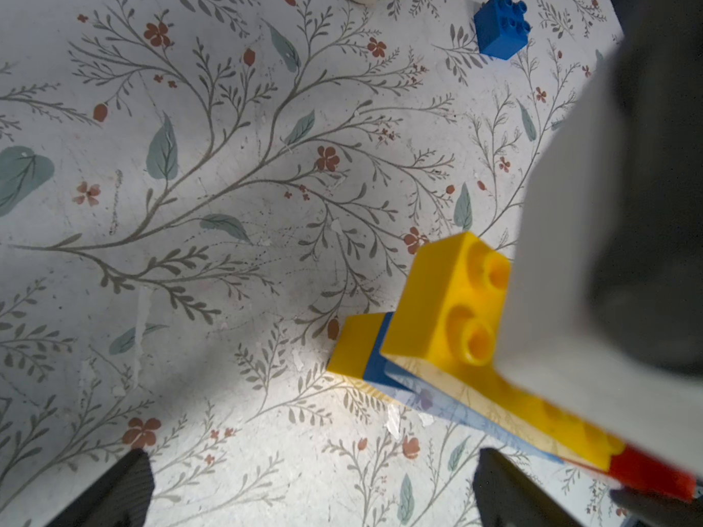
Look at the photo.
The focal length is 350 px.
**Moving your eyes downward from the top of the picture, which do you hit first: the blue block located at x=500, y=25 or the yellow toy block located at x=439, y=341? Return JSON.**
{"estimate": "the blue block"}

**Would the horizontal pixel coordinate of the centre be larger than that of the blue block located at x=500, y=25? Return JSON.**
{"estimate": "no"}

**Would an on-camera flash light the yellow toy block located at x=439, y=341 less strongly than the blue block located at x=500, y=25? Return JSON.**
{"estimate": "no"}

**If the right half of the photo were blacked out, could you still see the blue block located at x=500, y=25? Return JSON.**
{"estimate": "no"}

